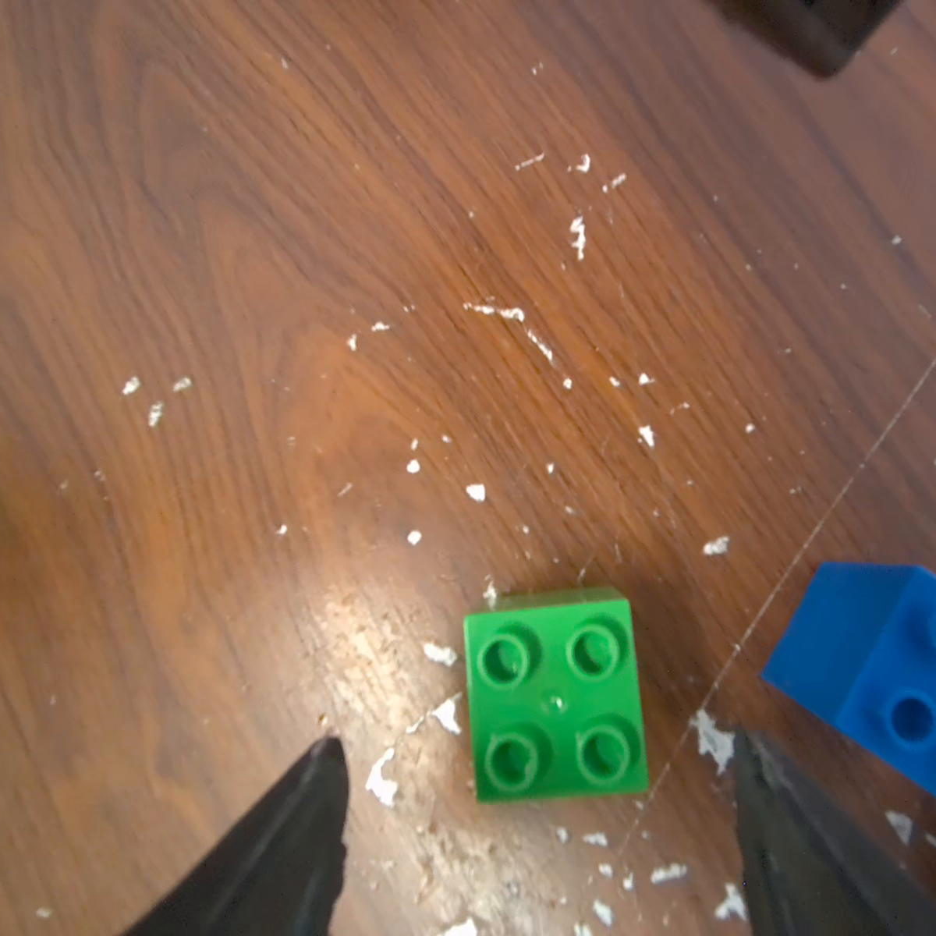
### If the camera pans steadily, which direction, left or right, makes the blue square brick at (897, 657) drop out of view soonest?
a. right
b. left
b.

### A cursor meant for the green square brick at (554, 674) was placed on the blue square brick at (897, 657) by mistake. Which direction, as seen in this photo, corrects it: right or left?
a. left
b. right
a.

